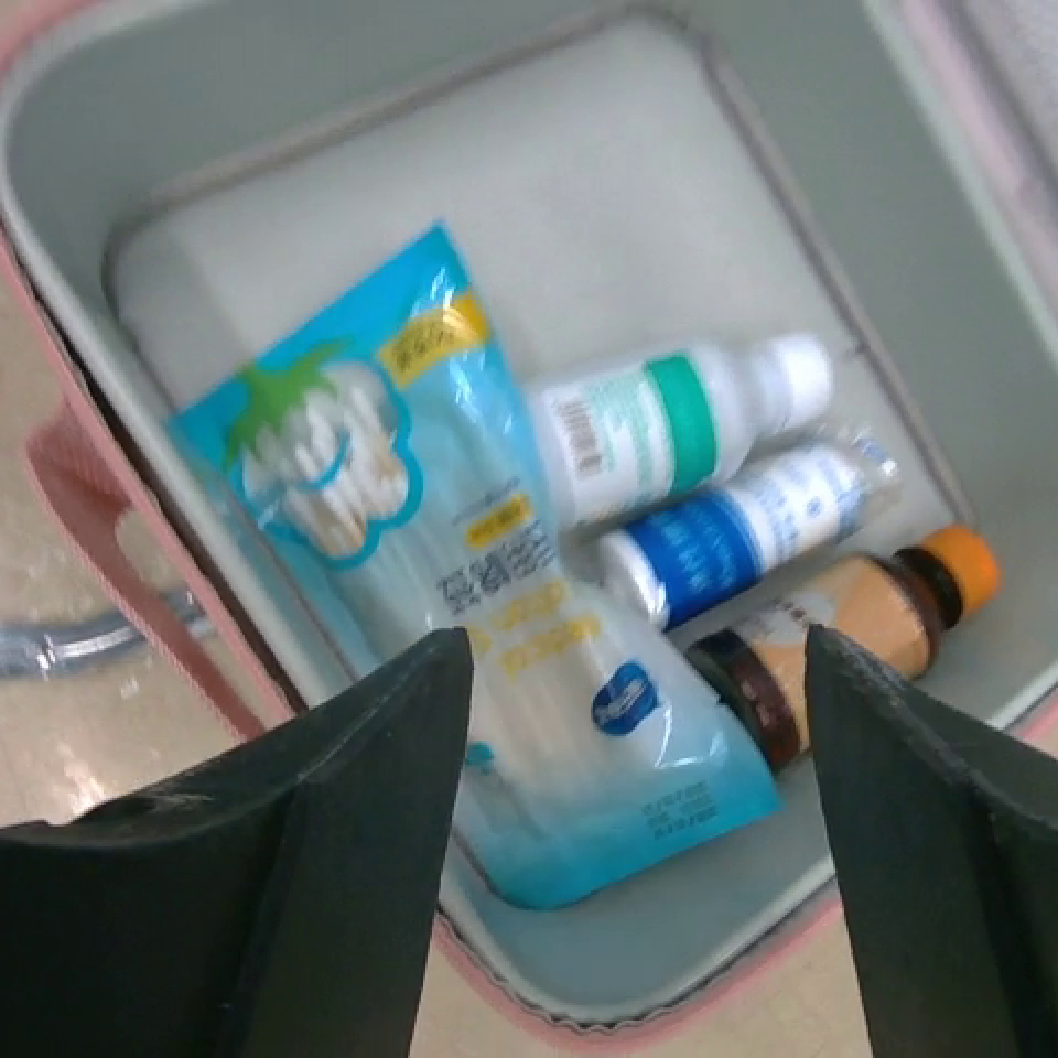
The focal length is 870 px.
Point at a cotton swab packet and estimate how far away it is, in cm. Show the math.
Position in the image: (373, 441)
Edge pixels: (305, 326), (634, 872)
Span in the image = √((634 − 305)² + (872 − 326)²) = 637 px
Physical span ≈ 17.0 cm
Depth = focal length × physical span ÷ span in the image = 870 × 17.0 ÷ 637 = 23.2 cm
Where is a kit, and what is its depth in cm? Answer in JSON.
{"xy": [975, 197], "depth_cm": 24.2}
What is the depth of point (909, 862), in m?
0.088
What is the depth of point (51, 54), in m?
0.169
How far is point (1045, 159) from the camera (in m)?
0.236
